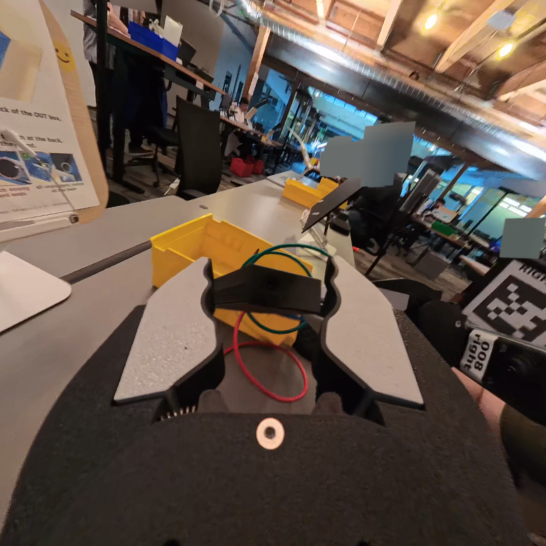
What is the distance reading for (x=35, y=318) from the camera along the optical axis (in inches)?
12.00

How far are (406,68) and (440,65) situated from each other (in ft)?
2.00

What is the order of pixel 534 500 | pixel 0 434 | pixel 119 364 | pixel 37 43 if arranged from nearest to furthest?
pixel 119 364
pixel 0 434
pixel 37 43
pixel 534 500

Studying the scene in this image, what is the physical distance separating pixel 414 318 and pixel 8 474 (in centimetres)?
37.9

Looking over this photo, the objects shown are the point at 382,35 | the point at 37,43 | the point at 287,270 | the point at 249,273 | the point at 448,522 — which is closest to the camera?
the point at 448,522

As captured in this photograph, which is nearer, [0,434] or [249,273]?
[249,273]

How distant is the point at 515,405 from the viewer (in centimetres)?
14.6

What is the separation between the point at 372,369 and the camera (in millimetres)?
67

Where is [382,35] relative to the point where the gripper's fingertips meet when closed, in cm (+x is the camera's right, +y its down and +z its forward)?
(192.7, -417.8, 390.2)

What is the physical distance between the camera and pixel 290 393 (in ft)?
1.20

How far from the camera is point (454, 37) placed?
381.5 cm

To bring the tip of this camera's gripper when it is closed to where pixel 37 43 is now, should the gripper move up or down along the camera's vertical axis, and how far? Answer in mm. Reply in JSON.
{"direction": "up", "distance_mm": 229}

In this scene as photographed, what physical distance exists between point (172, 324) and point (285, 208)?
1.40m

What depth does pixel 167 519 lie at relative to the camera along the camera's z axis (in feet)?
0.13

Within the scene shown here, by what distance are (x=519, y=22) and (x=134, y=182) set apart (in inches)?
212.20

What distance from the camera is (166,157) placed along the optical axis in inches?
137.85

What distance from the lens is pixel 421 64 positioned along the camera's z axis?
438.6cm

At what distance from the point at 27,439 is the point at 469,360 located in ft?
1.34

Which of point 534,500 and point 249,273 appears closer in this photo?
point 249,273

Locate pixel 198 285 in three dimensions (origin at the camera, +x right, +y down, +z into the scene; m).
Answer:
(-0.033, 0.005, 0.101)

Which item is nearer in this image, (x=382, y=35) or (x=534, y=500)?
(x=534, y=500)

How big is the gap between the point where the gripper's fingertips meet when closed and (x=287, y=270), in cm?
41.9

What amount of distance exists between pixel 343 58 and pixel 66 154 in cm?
628.2

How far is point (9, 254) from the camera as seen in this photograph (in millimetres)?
361

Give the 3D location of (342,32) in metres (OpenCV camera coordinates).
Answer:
(1.363, -4.734, 4.510)

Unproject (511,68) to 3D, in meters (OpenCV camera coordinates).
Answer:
(4.007, -3.437, 3.854)

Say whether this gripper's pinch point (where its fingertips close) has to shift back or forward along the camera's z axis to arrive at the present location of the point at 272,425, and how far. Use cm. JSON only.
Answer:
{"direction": "back", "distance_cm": 9.3}
